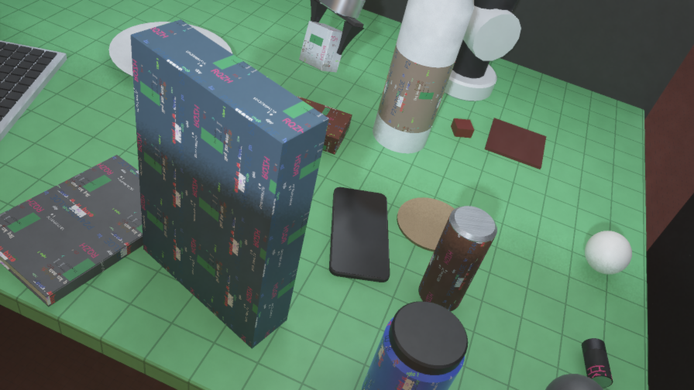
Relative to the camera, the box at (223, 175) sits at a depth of 51cm.
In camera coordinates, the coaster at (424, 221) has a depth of 82cm.
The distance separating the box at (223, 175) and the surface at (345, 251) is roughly 27cm.
